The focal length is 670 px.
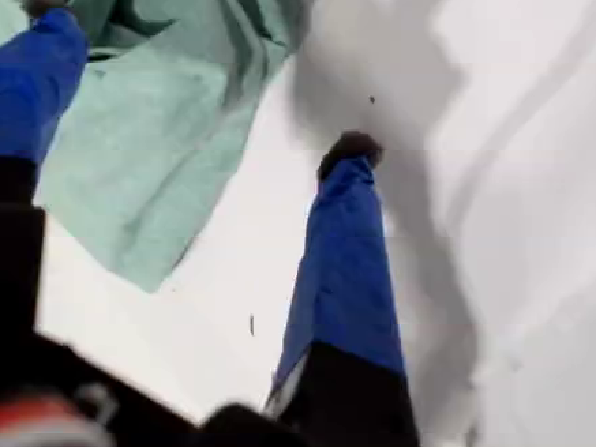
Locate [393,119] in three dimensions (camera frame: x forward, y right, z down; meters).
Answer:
(0.312, 0.045, -0.049)

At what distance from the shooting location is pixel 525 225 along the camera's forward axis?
304 millimetres

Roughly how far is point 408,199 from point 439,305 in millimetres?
57

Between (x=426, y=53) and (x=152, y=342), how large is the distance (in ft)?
0.74

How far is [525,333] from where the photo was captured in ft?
1.06

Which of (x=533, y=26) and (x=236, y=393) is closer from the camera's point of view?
(x=533, y=26)

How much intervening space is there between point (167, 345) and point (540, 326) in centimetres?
20.4

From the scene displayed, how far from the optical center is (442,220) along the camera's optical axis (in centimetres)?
32.0

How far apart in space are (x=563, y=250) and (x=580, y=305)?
29mm

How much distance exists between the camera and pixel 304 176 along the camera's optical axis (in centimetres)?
33.5

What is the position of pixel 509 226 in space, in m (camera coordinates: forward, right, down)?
(0.308, 0.098, 0.002)

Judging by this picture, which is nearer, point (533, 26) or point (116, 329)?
point (533, 26)

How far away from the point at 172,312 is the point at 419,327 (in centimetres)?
13.9

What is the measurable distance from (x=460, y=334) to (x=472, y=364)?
0.02m

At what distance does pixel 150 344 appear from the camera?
39.3 centimetres

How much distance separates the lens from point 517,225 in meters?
0.31

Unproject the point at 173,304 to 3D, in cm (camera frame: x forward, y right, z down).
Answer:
(38.1, -6.9, 4.5)

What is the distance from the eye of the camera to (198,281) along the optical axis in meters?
0.37

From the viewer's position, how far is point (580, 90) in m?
0.28

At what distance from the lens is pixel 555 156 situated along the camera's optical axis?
289mm
